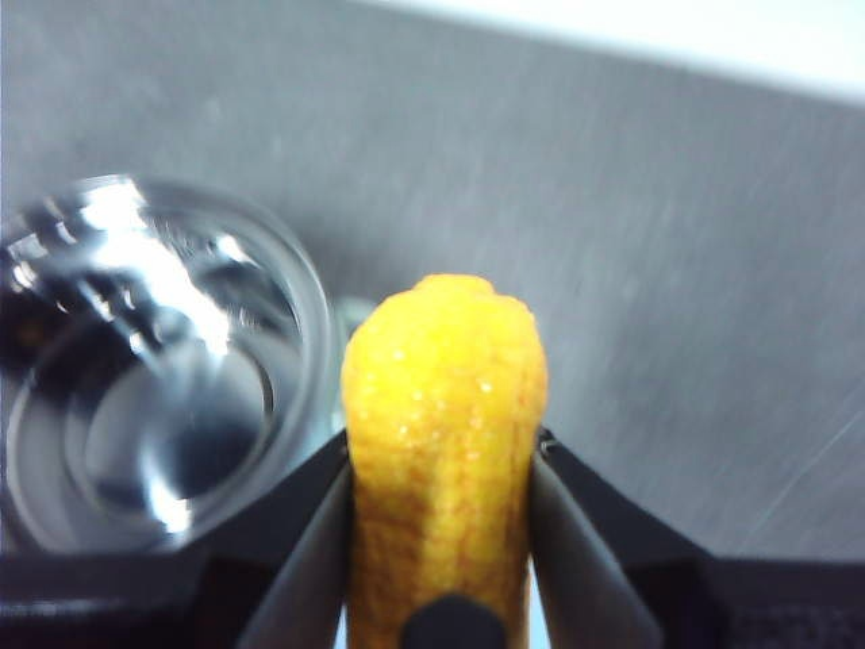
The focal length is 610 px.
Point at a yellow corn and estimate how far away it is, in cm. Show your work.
Location: (445, 406)
Endpoints: (350, 461), (530, 461)
Span in the image = 530 − 350 = 180 px
Physical span ≈ 3.2 cm
Distance = focal length × physical span ÷ span in the image = 610 × 3.2 ÷ 180 = 10.8 cm
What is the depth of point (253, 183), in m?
0.54
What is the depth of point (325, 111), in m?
0.58
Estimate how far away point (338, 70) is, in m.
0.60
